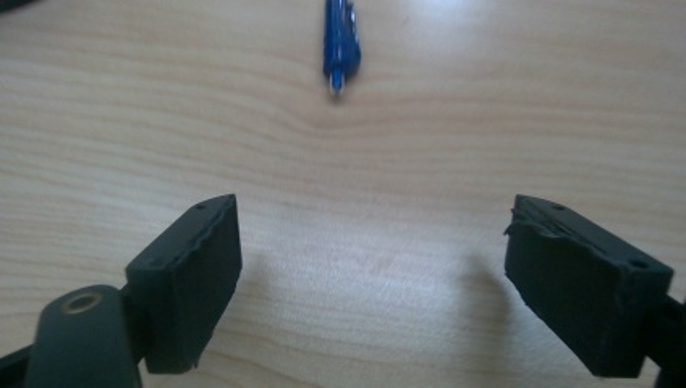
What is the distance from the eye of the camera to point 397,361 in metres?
0.098

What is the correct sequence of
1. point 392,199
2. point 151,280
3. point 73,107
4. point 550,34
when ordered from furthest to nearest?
point 550,34 → point 73,107 → point 392,199 → point 151,280

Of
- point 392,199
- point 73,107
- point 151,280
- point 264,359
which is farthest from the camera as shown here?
point 73,107

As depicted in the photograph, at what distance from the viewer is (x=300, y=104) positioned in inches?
5.67

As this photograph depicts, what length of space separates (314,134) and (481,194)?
0.065 meters

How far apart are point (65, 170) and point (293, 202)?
0.085 meters

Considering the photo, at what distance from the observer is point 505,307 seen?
0.105m

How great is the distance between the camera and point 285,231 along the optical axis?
11.7 centimetres

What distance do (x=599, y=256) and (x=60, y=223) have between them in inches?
5.95

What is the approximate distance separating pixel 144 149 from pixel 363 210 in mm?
86

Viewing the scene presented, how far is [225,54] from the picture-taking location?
159mm

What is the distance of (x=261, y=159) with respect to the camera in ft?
0.428

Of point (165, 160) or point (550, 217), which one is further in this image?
point (165, 160)

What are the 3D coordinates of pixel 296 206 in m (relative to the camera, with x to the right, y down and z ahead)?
(-0.016, 0.004, 0.121)

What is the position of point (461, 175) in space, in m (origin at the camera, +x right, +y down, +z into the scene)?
(0.043, -0.007, 0.128)

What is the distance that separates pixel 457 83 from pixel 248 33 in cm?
9.9

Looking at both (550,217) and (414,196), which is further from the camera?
(414,196)

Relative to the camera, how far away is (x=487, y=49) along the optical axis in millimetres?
160

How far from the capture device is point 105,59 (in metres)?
0.157

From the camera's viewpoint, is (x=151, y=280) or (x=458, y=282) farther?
(x=458, y=282)

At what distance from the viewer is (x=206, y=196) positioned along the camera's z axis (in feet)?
0.403

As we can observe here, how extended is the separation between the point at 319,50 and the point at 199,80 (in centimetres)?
5.4

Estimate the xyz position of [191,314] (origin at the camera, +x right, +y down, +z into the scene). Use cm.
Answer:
(-2.9, 2.3, 6.7)

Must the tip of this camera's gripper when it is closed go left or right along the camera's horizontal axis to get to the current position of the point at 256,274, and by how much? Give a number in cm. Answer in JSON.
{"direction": "left", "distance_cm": 3.6}

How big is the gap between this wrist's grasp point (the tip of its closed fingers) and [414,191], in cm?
2.2

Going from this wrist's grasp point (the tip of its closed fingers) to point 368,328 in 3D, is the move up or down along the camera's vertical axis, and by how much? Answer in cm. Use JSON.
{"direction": "down", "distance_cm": 3.3}

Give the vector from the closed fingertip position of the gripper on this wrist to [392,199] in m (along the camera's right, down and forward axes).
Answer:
(0.009, -0.004, 0.010)
